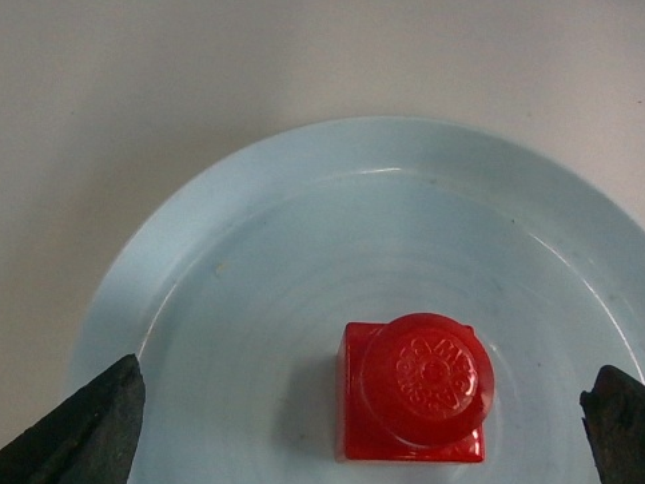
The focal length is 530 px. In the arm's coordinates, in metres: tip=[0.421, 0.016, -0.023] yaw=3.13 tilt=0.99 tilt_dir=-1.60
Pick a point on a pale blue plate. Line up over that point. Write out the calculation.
Pale blue plate: at (217, 270)
Going straight down, the gripper lands at: (359, 383)
Offset right in the image: about -0.040 m
Offset up in the image: about 0.045 m
Image right, in the arm's axes = (cos(yaw), sin(yaw)) = (cos(3.13), sin(3.13)) = (-1.000, 0.012)
Image up, in the arm's axes = (-sin(yaw), cos(yaw)) = (-0.012, -1.000)
Move = offset right * image right + offset up * image up = -0.040 * (-1.000, 0.012) + 0.045 * (-0.012, -1.000) = (0.039, -0.045) m
New position = tip + move = (0.421, 0.016) + (0.039, -0.045) = (0.460, -0.029) m
Distance to move = sqrt(0.039^2 + (-0.045)^2) = 0.060 m
Already lined up (within 0.02 m)? 0.060 >= 0.02, so no
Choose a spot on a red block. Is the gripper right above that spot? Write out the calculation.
Red block: at (415, 388)
Going straight down, the gripper lands at: (359, 383)
Offset right in the image: about 0.011 m
Offset up in the image: about -0.002 m
Image right, in the arm's axes = (cos(yaw), sin(yaw)) = (cos(3.13), sin(3.13)) = (-1.000, 0.012)
Image up, in the arm's axes = (-sin(yaw), cos(yaw)) = (-0.012, -1.000)
Move = offset right * image right + offset up * image up = 0.011 * (-1.000, 0.012) + (-0.002) * (-0.012, -1.000) = (-0.011, 0.002) m
New position = tip + move = (0.421, 0.016) + (-0.011, 0.002) = (0.410, 0.018) m
Distance to move = sqrt((-0.011)^2 + 0.002^2) = 0.011 m
Lined up (within 0.02 m)? 0.011 < 0.02, so yes
